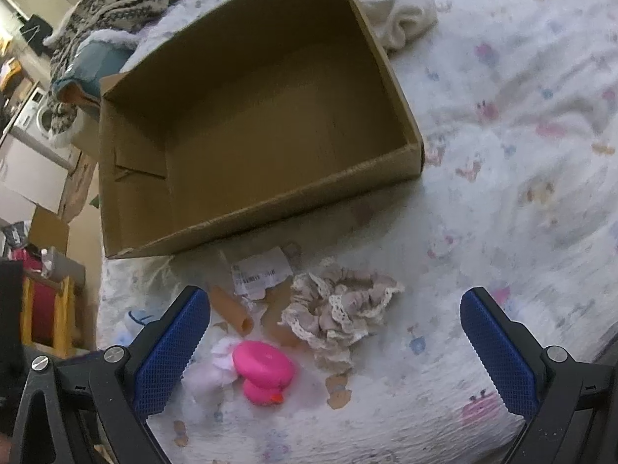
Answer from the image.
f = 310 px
vertically in the picture, does the white label go down or up to reach the white cloth located at (567, 87)?
up

Toward the white cloth located at (567, 87): must the white label shift left or right in the frame?
right

Does the white label have a width below 4 centimeters?
Yep.

